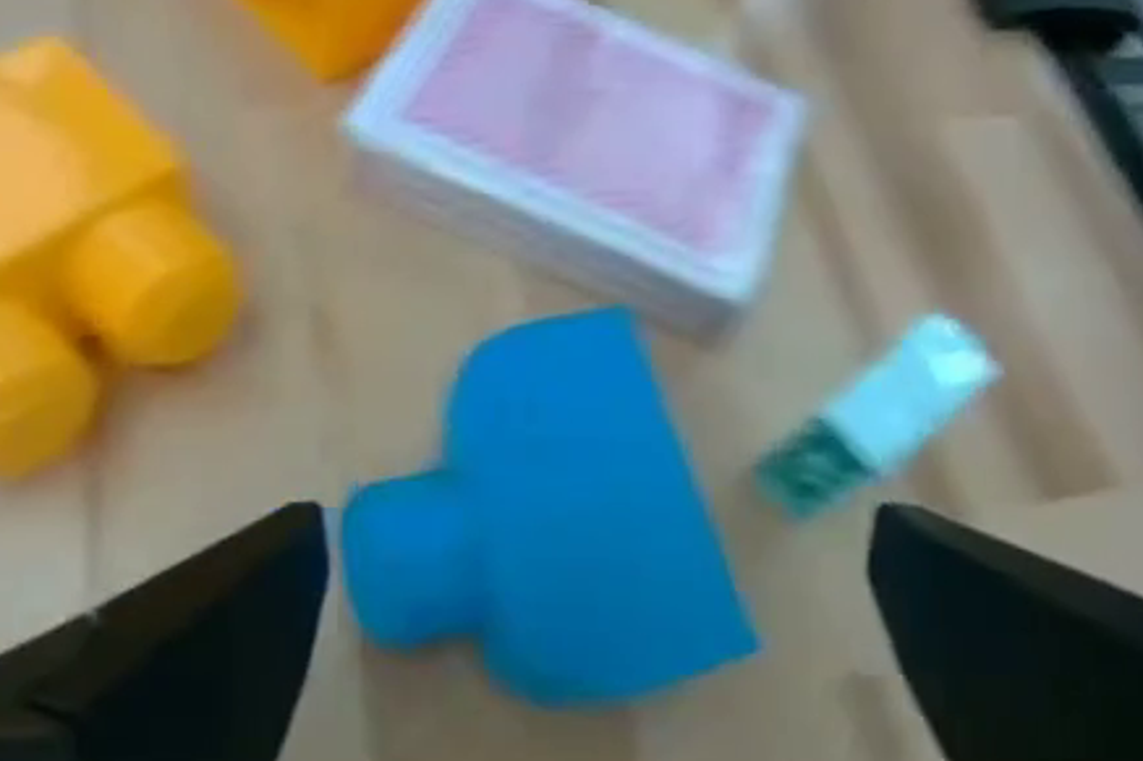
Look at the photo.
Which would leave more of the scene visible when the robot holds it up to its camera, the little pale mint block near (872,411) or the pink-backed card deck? The little pale mint block
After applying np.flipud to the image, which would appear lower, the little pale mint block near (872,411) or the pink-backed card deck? The pink-backed card deck
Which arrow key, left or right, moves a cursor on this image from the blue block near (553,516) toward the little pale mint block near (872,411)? Right
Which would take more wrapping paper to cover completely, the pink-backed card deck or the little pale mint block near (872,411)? The pink-backed card deck
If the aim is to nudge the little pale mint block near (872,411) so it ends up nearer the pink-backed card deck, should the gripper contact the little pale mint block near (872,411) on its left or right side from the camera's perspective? Right
